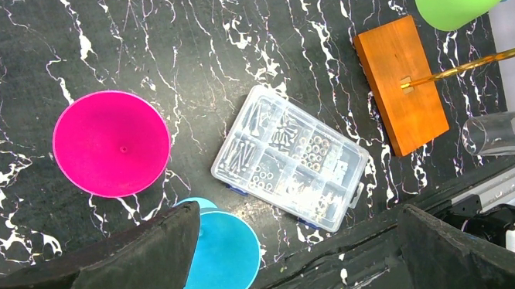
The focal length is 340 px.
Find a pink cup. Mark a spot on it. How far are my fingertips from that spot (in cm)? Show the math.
Where the fingertips would meet: pixel (297, 210), depth ≈ 14.9 cm
Pink cup: pixel (111, 133), depth ≈ 32.7 cm
Ahead = object depth - fingertip depth = 32.7 - 14.9 = 17.8 cm
Right of the fingertips ≈ -18.6 cm
Down from the fingertips ≈ -5.5 cm
Total distance = √(ahead² + right² + down²) = √(17.8² + (-18.6)² + (-5.5)²) = 26.3 cm
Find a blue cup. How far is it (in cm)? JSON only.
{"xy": [225, 264], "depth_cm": 33.0}
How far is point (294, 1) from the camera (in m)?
0.498
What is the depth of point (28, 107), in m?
0.369
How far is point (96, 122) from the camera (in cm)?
29.1
